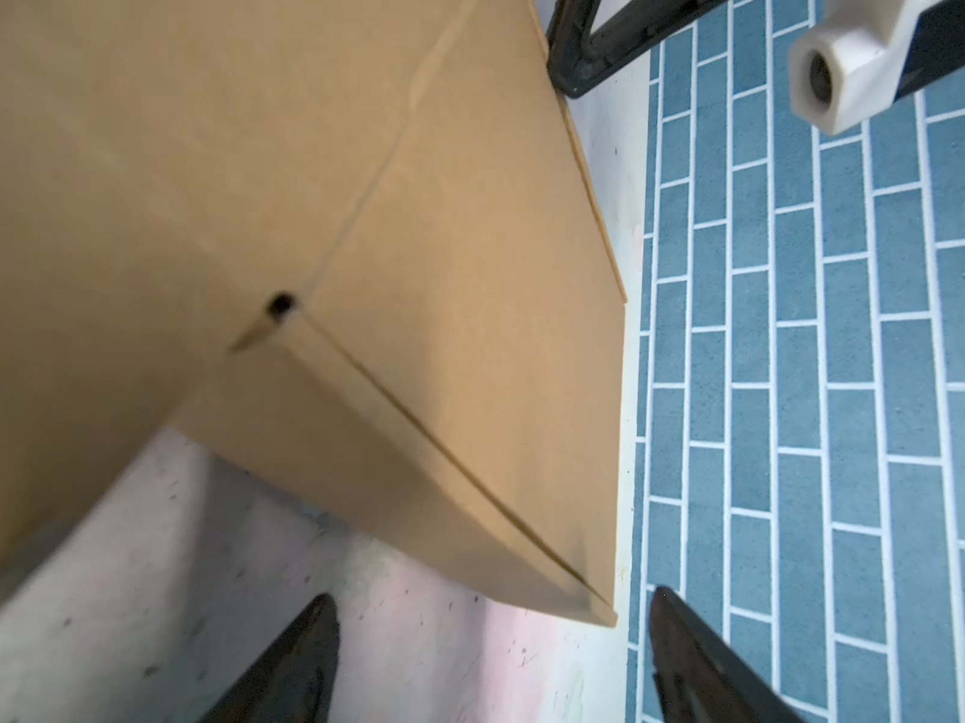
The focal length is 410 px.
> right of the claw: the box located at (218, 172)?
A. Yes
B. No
B
